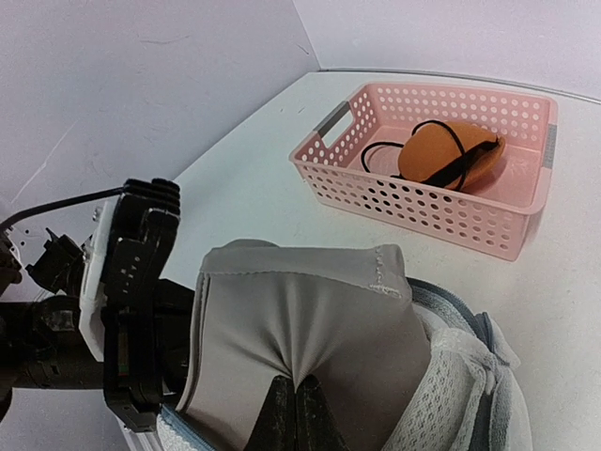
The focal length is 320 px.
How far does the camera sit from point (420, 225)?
1.084 feet

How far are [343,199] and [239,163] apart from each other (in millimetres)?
297

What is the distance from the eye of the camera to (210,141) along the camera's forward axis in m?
0.747

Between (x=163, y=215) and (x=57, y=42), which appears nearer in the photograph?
(x=163, y=215)

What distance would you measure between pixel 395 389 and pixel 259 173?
0.506 metres

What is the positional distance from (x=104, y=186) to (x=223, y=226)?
0.327m

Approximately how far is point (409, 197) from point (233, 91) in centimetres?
59.3

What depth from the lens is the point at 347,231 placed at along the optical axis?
39.1cm

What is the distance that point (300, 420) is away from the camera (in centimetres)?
6.9

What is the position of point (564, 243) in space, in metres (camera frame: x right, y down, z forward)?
(0.281, 0.018, 0.254)

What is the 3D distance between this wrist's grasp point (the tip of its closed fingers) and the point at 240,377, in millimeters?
19

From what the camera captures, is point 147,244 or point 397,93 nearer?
point 147,244

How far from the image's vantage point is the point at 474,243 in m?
0.292

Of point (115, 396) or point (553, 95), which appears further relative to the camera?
point (553, 95)

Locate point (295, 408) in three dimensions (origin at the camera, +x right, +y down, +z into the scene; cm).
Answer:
(0.0, 4.7, 7.5)

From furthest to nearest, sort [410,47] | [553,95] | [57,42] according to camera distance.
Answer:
[410,47], [57,42], [553,95]

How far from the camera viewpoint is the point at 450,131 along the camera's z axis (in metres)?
0.329

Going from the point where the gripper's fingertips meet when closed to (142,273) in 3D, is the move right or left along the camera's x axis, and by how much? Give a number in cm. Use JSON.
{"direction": "left", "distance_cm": 6.0}

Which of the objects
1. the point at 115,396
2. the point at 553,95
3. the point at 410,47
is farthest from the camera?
the point at 410,47

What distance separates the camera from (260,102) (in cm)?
80.6

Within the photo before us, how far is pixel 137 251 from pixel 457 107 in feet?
1.432

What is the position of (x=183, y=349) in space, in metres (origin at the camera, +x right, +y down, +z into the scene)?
(-0.058, 0.065, 0.154)

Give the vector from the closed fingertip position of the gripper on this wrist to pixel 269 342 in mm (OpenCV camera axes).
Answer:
(-9, -15, 4)

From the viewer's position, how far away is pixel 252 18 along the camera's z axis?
700 mm

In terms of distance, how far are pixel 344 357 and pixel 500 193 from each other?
34.1 centimetres

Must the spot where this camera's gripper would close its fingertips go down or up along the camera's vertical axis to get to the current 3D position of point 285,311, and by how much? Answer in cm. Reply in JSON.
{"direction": "up", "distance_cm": 2.4}

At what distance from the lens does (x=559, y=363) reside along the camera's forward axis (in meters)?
0.191
